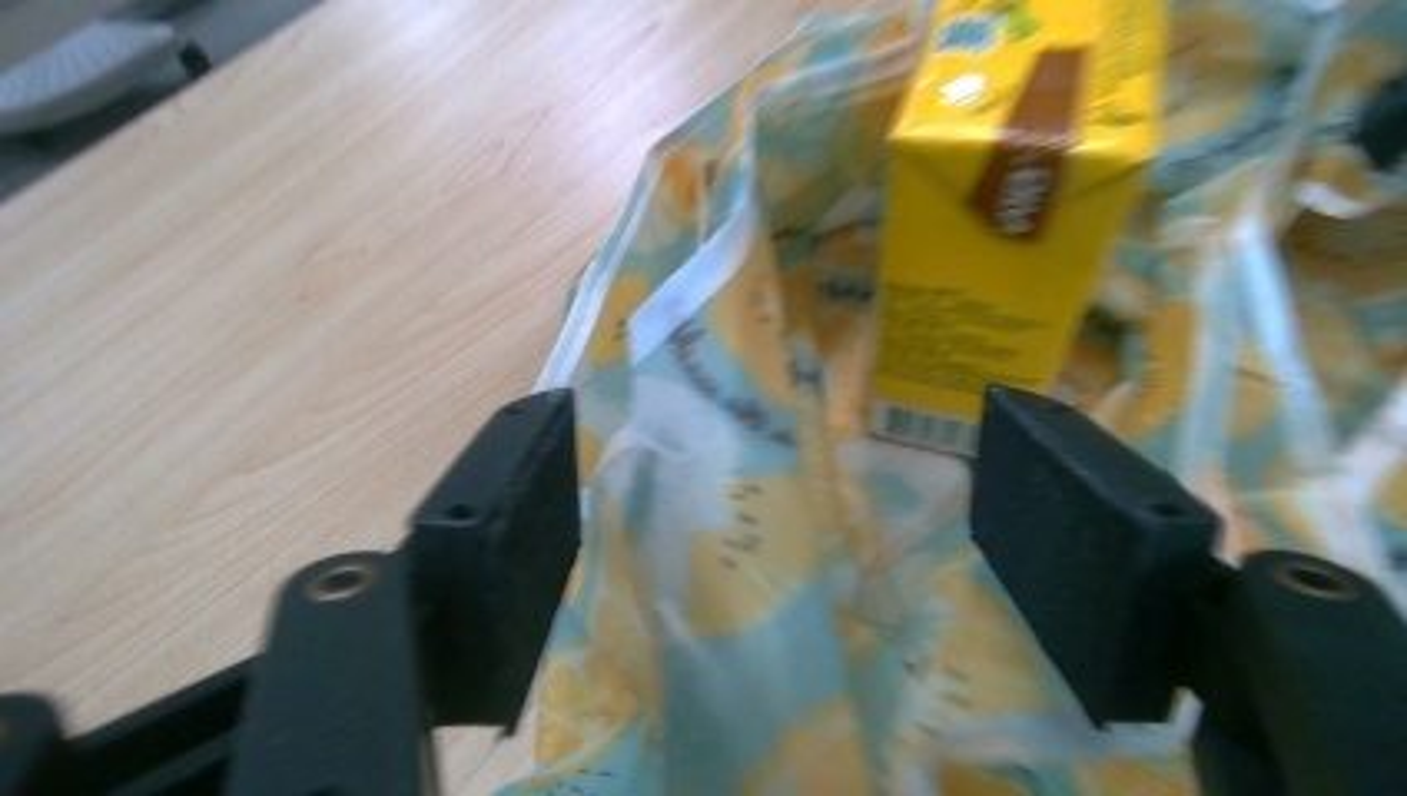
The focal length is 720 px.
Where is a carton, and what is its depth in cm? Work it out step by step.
Pixel: (1010, 250)
Edges: (887, 214), (1115, 233)
Size in the image = √((1115 − 887)² + (233 − 214)²) = 229 px
Physical size ≈ 3.8 cm
Distance from the camera = focal length × physical size ÷ size in the image = 720 × 3.8 ÷ 229 = 11.9 cm
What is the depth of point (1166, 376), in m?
0.167
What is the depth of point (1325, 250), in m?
0.205
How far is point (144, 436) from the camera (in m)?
0.254
